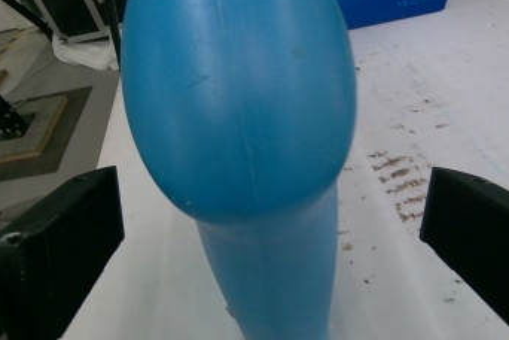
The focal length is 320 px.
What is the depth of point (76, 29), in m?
1.795
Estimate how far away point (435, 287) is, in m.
0.175
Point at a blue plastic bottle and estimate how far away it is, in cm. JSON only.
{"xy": [237, 63], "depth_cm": 5.3}
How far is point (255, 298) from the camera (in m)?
0.097
